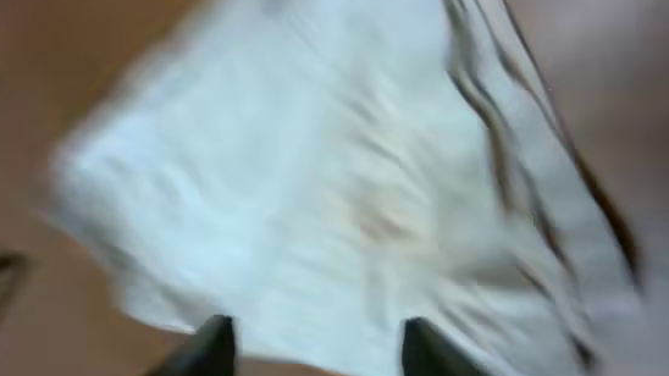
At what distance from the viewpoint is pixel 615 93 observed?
0.170 metres

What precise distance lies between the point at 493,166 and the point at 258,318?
0.299 meters

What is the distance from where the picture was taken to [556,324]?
0.718 ft

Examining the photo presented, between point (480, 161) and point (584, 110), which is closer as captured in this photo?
point (584, 110)

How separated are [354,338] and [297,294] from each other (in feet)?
0.213

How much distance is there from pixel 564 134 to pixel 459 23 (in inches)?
2.88

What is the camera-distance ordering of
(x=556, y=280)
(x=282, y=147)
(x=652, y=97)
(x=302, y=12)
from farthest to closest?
1. (x=282, y=147)
2. (x=302, y=12)
3. (x=556, y=280)
4. (x=652, y=97)

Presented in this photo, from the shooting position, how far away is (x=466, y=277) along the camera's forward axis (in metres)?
0.244

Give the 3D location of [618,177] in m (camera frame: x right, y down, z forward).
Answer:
(0.125, -0.005, 0.179)

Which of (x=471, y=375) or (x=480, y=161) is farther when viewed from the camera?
(x=480, y=161)

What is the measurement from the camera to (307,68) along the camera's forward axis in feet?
0.873

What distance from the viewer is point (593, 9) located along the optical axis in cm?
16.5

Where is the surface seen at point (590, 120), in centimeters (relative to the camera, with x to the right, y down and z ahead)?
(11.3, -3.0, 17.9)

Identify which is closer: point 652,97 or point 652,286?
point 652,97

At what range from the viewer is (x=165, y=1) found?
338mm

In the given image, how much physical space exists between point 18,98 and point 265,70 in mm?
659

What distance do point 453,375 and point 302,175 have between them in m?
0.245

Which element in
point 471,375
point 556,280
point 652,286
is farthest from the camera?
point 556,280

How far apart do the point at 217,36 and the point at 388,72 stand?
0.514 feet

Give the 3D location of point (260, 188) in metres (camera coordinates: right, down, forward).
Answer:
(-0.064, 0.001, 0.340)

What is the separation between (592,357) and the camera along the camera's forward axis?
0.696 feet

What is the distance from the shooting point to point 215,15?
304 mm

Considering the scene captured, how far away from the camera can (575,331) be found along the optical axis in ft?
0.701
